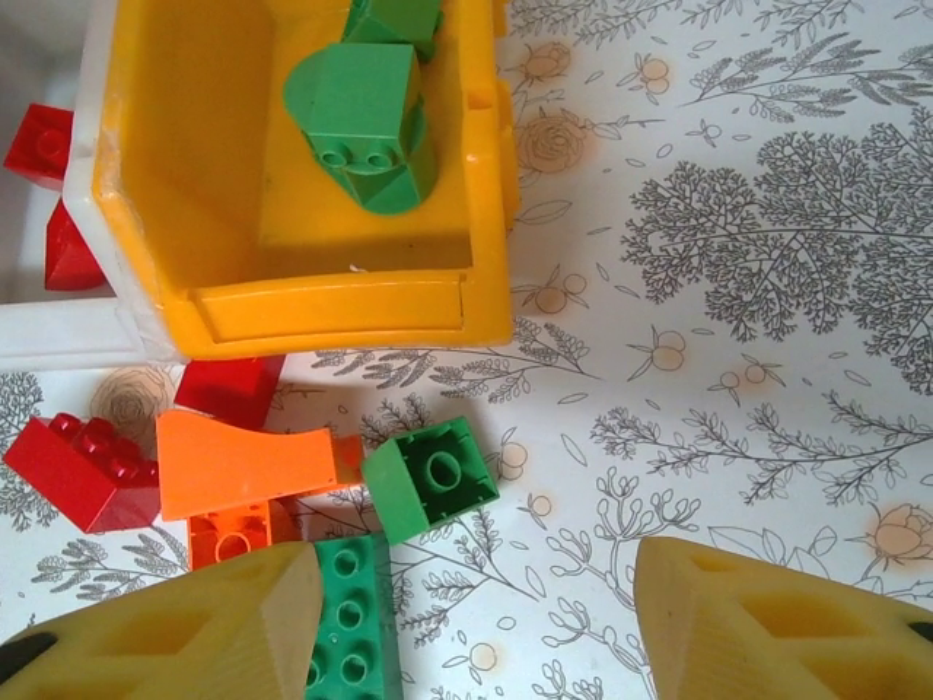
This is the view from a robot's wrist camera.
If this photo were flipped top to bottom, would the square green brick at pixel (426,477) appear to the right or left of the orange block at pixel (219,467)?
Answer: right
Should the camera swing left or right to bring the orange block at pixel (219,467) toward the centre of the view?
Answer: left
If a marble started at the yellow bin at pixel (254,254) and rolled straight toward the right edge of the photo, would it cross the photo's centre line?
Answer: yes
